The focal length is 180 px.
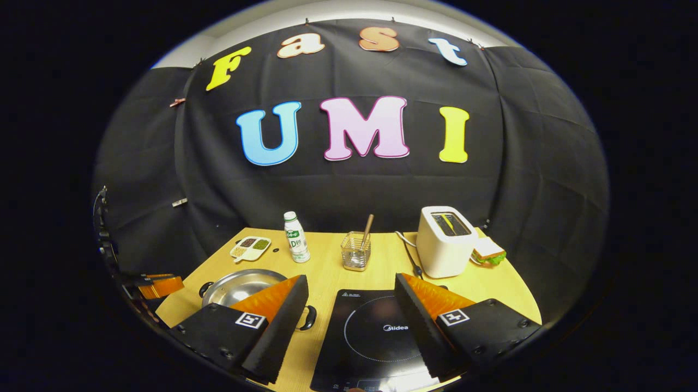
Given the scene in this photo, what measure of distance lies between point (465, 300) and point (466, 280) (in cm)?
46.2

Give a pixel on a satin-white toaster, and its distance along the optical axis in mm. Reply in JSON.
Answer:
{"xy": [444, 242], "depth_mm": 384}

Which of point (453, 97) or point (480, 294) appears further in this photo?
point (453, 97)

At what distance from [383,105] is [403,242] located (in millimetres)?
667

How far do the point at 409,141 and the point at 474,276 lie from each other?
664 millimetres

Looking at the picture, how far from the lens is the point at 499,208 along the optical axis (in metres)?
0.740

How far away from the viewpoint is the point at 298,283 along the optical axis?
0.404ft

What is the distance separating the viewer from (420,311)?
0.076 meters

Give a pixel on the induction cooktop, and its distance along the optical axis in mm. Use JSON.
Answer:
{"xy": [376, 332], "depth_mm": 256}

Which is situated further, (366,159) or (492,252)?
(366,159)

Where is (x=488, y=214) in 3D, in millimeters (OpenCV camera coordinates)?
(827, 92, 807)

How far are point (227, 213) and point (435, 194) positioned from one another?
112.4 centimetres

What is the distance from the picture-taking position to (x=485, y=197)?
0.777 m

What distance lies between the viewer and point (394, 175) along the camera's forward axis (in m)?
0.783

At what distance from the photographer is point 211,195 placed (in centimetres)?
76.2

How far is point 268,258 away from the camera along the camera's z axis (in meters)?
0.597

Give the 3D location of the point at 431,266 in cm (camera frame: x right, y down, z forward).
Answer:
(23.2, 21.3, 43.1)

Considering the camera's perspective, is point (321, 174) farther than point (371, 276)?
Yes

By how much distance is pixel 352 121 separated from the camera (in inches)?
27.65

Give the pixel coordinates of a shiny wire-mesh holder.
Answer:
(355, 251)
